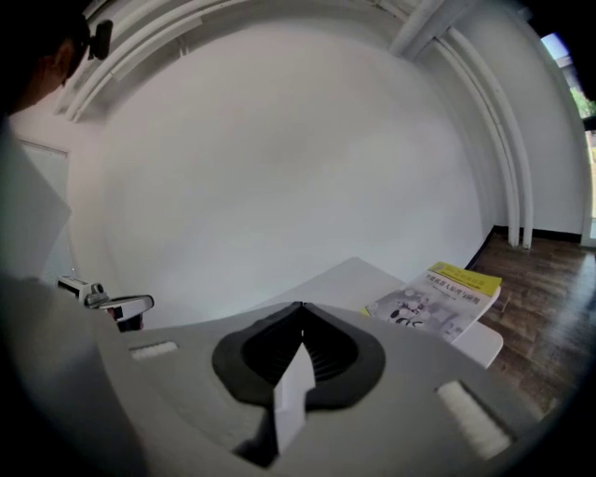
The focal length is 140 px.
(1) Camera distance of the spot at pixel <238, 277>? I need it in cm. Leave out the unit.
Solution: 61.7
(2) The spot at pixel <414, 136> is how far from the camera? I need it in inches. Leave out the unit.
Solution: 23.2
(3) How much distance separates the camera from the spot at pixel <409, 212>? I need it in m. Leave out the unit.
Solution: 0.644
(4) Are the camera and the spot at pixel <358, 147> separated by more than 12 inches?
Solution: yes
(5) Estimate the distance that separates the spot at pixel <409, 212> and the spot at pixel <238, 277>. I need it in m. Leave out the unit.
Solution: 0.930
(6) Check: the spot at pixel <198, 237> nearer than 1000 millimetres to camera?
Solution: yes
